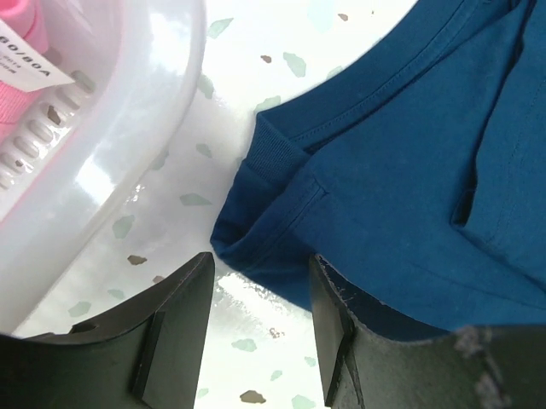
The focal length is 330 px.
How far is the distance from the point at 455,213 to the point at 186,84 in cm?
15.2

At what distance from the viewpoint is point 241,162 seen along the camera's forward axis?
16.4 cm

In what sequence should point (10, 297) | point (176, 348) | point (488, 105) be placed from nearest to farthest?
1. point (176, 348)
2. point (10, 297)
3. point (488, 105)

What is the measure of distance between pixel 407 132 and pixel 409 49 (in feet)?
0.133

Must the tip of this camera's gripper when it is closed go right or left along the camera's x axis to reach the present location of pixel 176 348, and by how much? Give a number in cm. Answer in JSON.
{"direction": "left", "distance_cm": 2.0}

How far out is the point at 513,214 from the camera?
18.7cm

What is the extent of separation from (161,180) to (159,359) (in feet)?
0.324

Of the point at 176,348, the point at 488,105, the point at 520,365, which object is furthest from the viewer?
the point at 488,105

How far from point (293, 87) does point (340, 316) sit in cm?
11.6

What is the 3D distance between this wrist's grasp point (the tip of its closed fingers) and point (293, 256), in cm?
2.5

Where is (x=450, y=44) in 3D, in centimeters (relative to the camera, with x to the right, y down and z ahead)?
(8.6, -8.2, 16.5)

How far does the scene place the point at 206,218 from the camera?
0.546 ft

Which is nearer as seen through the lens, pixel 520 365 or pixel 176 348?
pixel 520 365

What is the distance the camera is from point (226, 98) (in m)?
0.157

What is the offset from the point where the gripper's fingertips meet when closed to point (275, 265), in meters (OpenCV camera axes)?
(0.007, 0.005, 0.019)

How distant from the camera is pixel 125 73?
12.5 centimetres

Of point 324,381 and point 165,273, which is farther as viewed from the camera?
point 165,273

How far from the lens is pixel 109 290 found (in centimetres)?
16.6

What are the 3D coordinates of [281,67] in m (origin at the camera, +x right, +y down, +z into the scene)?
(0.001, -0.066, 0.158)

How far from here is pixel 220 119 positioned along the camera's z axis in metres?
0.158

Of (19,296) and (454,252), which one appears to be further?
(454,252)

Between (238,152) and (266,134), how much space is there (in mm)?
17

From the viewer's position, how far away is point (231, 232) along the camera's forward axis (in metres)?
0.166

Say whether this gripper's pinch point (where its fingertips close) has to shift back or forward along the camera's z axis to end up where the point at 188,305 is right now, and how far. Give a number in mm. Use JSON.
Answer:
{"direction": "back", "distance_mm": 44}

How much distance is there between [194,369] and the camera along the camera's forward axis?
0.374 feet

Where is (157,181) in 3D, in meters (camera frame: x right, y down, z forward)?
(-0.058, -0.013, 0.159)

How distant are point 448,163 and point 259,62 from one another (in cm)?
11.0
